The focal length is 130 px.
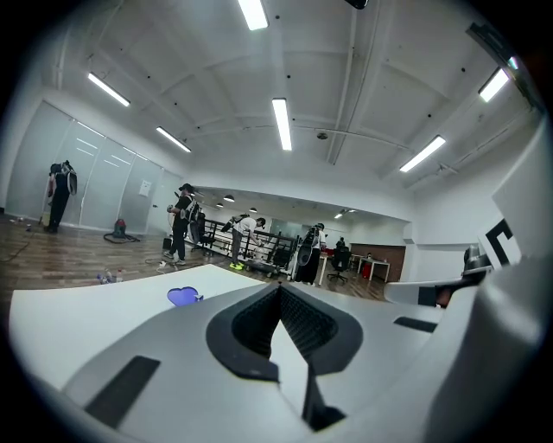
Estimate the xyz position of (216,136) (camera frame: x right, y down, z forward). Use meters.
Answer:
(-1.904, -2.655, 3.471)

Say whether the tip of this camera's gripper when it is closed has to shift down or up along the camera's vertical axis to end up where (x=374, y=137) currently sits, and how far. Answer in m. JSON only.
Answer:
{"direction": "up", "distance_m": 1.813}

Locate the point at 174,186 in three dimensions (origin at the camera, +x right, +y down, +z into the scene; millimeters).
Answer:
(-3654, -1220, 3896)

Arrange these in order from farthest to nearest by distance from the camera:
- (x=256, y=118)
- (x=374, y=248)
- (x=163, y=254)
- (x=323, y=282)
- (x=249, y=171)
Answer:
(x=374, y=248)
(x=249, y=171)
(x=323, y=282)
(x=256, y=118)
(x=163, y=254)

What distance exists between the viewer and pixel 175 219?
89.55 inches

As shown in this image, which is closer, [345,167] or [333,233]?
[345,167]

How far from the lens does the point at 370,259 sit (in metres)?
4.44

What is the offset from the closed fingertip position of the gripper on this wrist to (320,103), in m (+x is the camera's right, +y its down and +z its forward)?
(0.822, -2.259, 1.780)

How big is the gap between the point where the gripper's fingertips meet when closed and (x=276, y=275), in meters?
3.14

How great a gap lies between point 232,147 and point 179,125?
1.80 metres

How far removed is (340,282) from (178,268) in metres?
3.88

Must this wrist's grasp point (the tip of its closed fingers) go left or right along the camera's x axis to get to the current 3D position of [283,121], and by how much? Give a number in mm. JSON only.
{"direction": "right", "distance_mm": 101}

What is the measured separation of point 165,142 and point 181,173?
1242 mm

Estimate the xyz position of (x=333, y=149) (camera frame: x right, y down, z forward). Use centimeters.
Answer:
(147.0, -183.8, 295.8)

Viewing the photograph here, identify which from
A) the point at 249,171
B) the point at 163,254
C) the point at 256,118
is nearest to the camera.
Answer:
the point at 163,254

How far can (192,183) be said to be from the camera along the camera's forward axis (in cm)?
421.5

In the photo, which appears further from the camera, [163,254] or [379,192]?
[379,192]

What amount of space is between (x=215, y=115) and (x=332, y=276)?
18.646 ft

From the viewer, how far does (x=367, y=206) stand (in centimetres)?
303.0

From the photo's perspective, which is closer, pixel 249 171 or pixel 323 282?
pixel 323 282

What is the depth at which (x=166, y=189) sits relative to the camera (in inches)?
141.23

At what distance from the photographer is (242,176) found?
12.497 ft

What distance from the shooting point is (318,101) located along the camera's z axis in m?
1.87

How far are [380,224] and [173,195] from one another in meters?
8.11

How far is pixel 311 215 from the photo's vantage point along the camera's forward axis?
5.08 m

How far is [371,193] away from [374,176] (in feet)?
1.86

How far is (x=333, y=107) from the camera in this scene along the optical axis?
1.90m
